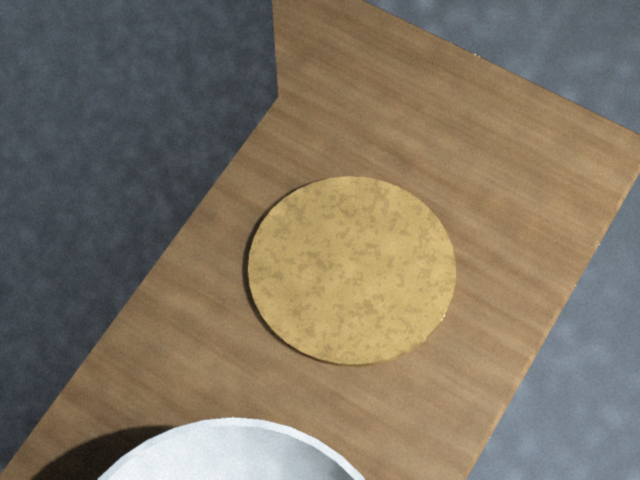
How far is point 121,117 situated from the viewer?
365 millimetres

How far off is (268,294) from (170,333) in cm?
4.9

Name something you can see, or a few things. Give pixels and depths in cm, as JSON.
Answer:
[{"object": "coaster", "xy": [352, 271], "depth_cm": 45.6}]

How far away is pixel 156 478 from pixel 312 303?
0.108 metres

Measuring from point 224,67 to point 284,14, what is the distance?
116 mm

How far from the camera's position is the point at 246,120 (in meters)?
0.482

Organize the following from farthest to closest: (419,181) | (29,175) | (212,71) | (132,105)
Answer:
1. (419,181)
2. (212,71)
3. (132,105)
4. (29,175)

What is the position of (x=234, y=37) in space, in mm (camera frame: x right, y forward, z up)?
(-37, 423, 89)

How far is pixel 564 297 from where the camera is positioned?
0.454 metres

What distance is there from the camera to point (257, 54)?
17.91 inches

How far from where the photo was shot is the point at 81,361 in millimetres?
438

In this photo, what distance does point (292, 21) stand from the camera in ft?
1.738

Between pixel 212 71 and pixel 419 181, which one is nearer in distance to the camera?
pixel 212 71

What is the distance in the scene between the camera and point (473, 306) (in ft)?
1.482

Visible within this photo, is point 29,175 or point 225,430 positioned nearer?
point 29,175

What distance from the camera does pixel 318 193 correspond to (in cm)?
47.5

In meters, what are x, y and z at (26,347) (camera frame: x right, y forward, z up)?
(-0.116, 0.383, -0.043)

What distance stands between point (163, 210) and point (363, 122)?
120mm
